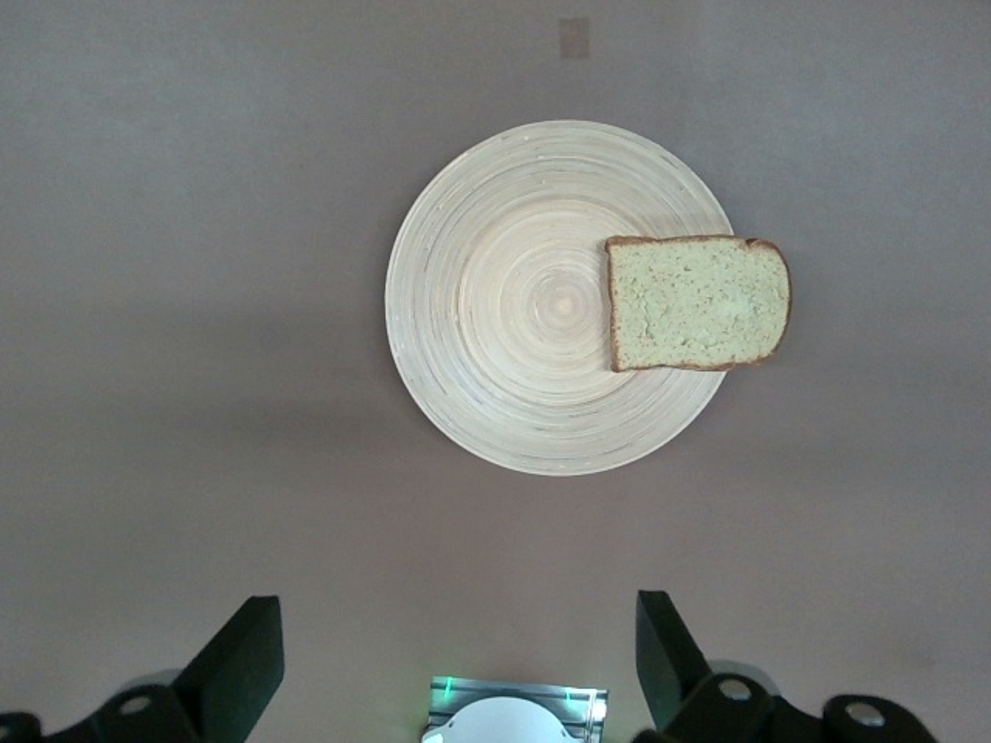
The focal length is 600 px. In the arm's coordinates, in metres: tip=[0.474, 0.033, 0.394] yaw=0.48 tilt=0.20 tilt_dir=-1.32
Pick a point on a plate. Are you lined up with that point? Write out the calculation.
Plate: pixel (497, 293)
Where the gripper would land: (508, 324)
Error right in the picture ≈ -0.009 m
Error up in the picture ≈ 0.027 m
Picture right, in the arm's axes = (cos(yaw), sin(yaw)) = (cos(0.48), sin(0.48)) = (0.887, 0.462)
Picture up, in the arm's axes = (-sin(yaw), cos(yaw)) = (-0.462, 0.887)
Move = error right · picture right + error up · picture up = -0.009 · (0.887, 0.462) + 0.027 · (-0.462, 0.887) = (-0.020, 0.020) m
New position = tip + move = (0.474, 0.033) + (-0.020, 0.020) = (0.454, 0.053) m
Distance to move = √((-0.020)² + 0.020²) = 0.028 m
Lined up (within 0.02 m)? 0.028 ≥ 0.02, so no
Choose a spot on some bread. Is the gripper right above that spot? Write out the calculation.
Bread: pixel (703, 301)
Where the gripper would land: (508, 324)
Error right in the picture ≈ 0.161 m
Error up in the picture ≈ 0.026 m
Picture right, in the arm's axes = (cos(yaw), sin(yaw)) = (cos(0.48), sin(0.48)) = (0.887, 0.462)
Picture up, in the arm's axes = (-sin(yaw), cos(yaw)) = (-0.462, 0.887)
Move = error right · picture right + error up · picture up = 0.161 · (0.887, 0.462) + 0.026 · (-0.462, 0.887) = (0.131, 0.097) m
New position = tip + move = (0.474, 0.033) + (0.131, 0.097) = (0.605, 0.130) m
Distance to move = √(0.131² + 0.097²) = 0.163 m
Lined up (within 0.02 m)? 0.163 ≥ 0.02, so no
